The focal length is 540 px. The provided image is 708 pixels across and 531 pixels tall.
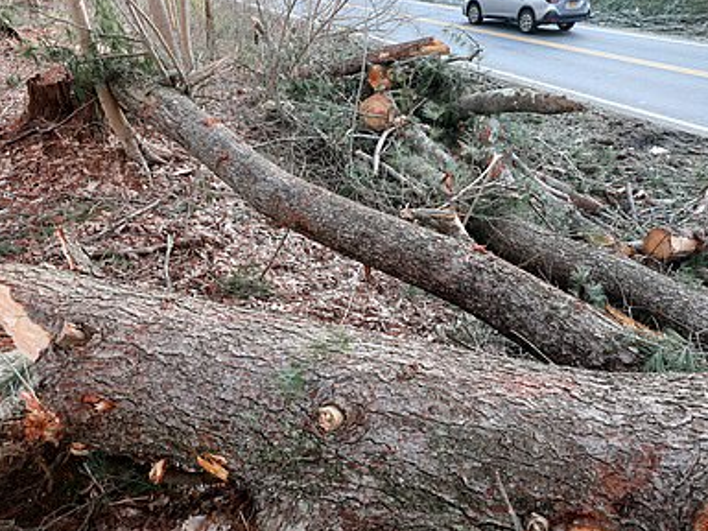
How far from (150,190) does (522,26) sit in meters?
12.3

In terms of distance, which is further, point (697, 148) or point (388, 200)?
point (697, 148)

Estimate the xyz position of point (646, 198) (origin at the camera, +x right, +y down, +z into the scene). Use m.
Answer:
(3.04, -0.70, 5.60)

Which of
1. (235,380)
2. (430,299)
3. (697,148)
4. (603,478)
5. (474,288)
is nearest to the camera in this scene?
(603,478)

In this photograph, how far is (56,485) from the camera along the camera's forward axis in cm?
213

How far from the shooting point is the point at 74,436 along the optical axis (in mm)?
2057

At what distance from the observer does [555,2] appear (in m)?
13.2

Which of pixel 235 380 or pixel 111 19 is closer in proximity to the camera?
pixel 235 380

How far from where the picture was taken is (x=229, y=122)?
614cm

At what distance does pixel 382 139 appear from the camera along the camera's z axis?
5223mm

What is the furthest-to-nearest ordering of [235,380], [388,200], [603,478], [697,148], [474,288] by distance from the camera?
[697,148]
[388,200]
[474,288]
[235,380]
[603,478]

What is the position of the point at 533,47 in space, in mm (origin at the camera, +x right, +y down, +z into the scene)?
(4198, -5103, 12534)

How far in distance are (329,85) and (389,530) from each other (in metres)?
5.45

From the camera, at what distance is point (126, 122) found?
199 inches

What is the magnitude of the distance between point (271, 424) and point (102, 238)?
107 inches

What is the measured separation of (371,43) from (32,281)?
19.6ft

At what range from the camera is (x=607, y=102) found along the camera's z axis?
8669 mm

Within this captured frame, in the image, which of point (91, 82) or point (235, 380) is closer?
point (235, 380)

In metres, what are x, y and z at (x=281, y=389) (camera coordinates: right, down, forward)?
(-0.25, 0.43, 1.91)

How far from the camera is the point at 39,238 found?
3.90 metres

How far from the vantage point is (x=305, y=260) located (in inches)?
167

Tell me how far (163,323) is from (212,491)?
668mm

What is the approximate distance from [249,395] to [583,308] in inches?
77.9
